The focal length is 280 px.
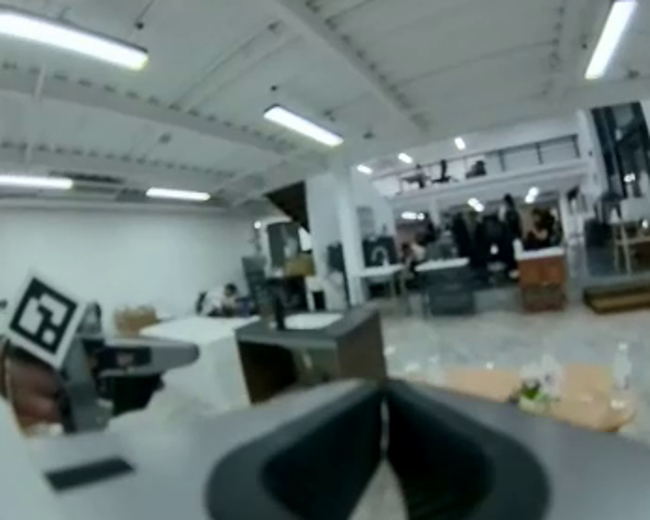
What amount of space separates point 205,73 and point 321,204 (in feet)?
10.99

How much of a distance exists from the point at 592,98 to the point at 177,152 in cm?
594.9

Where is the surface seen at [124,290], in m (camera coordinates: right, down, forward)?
(-3.725, 0.589, 4.873)

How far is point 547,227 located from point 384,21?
12.137ft

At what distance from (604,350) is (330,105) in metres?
3.80

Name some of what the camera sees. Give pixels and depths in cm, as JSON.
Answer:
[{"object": "table", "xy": [574, 390], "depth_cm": 77.9}]

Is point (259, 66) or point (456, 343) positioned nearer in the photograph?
point (259, 66)

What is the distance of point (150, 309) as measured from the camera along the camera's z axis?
4859 mm

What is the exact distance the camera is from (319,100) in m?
2.98

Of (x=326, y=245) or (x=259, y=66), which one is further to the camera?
(x=326, y=245)

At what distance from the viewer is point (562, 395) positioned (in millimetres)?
779

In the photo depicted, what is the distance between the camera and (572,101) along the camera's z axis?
249.1 centimetres

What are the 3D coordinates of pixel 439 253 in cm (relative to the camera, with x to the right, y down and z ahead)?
(188.1, -10.0, 438.0)

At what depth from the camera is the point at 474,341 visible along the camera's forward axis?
2638 millimetres

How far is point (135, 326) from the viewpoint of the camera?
4.61 metres

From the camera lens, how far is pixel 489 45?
6.368ft

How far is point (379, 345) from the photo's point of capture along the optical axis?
160.0 cm

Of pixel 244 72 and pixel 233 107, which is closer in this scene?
pixel 244 72
